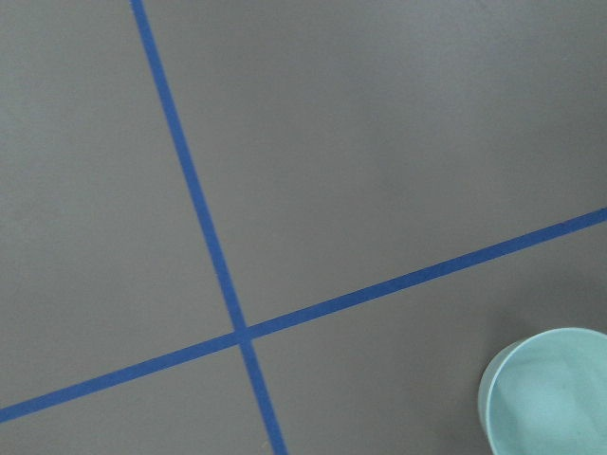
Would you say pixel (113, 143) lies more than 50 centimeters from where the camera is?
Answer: no
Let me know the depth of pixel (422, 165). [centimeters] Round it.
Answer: 35 centimeters
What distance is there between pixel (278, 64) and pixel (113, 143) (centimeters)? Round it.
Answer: 15 centimeters
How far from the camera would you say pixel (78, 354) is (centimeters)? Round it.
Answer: 33 centimeters
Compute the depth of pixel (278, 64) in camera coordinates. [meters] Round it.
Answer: 0.36 meters
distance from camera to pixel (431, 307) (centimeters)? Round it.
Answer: 34 centimeters
